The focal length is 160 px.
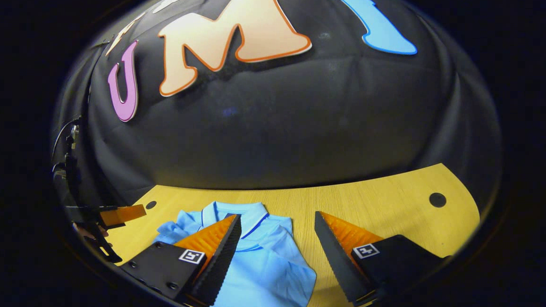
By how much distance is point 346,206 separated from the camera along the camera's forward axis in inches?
10.36

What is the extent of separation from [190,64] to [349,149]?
0.411m

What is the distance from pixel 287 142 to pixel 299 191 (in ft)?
0.455

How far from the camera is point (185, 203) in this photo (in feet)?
1.245

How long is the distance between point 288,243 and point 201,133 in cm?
31.5

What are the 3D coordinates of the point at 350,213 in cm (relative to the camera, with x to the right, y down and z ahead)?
(14.9, 13.4, 24.4)

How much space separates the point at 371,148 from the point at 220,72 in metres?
0.373

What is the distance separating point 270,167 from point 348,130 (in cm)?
19.2

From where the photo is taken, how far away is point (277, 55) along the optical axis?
231 mm

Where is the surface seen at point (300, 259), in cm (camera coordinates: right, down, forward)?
(4.2, 19.1, 18.2)

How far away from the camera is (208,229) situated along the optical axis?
0.339 feet

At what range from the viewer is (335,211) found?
0.854 ft

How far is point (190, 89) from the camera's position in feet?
0.894

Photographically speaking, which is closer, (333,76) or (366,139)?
(333,76)

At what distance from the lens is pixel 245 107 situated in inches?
11.17

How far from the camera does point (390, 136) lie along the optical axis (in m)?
0.266

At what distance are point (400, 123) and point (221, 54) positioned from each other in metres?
0.428

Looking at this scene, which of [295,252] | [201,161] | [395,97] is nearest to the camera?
[295,252]

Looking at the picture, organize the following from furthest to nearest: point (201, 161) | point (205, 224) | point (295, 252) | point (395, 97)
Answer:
point (201, 161) → point (205, 224) → point (395, 97) → point (295, 252)

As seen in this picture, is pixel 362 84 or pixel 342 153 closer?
pixel 362 84

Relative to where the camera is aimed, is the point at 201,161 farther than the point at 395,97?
Yes

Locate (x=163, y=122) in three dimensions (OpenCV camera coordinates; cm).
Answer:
(-29.1, -9.1, 31.9)

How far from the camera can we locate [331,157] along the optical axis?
0.309 meters
